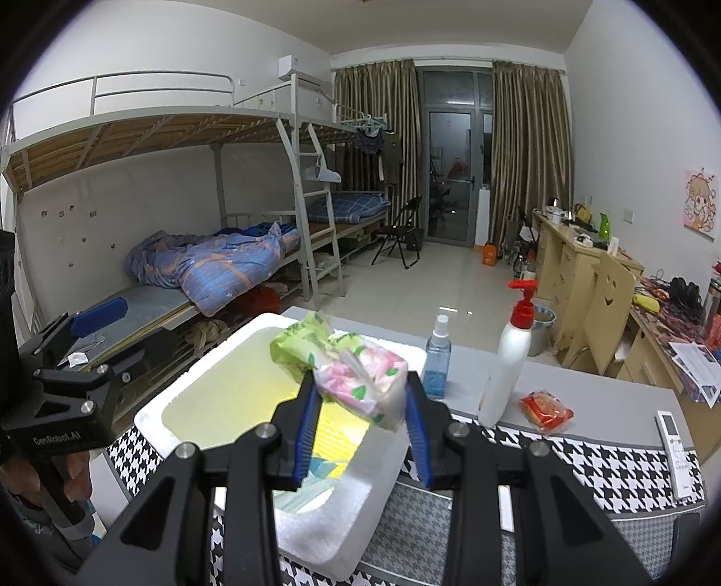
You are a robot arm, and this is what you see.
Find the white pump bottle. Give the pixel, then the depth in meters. (x=509, y=360), 0.269 m
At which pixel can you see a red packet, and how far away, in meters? (x=545, y=409), 0.303 m
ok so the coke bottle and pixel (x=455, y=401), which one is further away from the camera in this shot Not in view.
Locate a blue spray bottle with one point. (x=436, y=355)
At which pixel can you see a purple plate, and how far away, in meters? Purple plate not found.
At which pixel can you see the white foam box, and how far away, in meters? (x=180, y=397), 0.172 m
